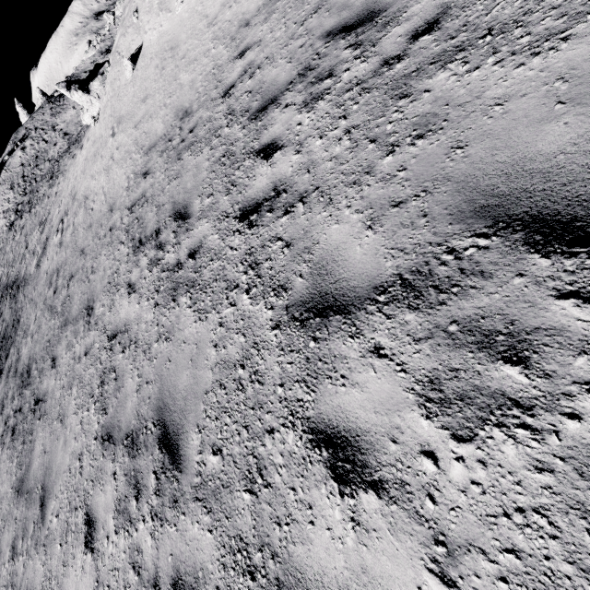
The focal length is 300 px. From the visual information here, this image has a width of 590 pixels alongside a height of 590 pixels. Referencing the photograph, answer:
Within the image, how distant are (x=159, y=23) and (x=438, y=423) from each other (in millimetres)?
15867

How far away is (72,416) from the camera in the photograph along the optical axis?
19.5 ft

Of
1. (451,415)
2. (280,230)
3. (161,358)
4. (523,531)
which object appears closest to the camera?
(523,531)

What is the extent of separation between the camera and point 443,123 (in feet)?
8.03

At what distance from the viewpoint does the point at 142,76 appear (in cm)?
1133

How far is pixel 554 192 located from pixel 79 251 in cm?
1283

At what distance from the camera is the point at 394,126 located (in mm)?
2848

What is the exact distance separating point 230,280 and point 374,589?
317 cm

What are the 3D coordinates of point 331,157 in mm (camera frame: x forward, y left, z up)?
(3369, -416, 1574)

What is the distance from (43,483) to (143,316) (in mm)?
3847

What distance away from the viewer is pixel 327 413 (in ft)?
7.30

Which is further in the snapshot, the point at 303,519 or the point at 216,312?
the point at 216,312

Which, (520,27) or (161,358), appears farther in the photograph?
(161,358)

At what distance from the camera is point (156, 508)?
3188 mm

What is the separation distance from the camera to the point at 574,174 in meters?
1.67

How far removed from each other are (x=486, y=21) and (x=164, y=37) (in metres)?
12.7

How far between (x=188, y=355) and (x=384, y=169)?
319cm

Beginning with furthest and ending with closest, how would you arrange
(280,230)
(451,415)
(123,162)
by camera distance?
(123,162) → (280,230) → (451,415)

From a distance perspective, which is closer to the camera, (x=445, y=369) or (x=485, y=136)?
(x=445, y=369)

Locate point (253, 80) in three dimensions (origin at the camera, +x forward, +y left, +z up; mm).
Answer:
(5699, 793, 4141)

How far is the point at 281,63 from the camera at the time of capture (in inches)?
201

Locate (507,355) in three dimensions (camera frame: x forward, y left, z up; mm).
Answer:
(1587, -1143, -325)

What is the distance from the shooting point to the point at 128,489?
3.67 m
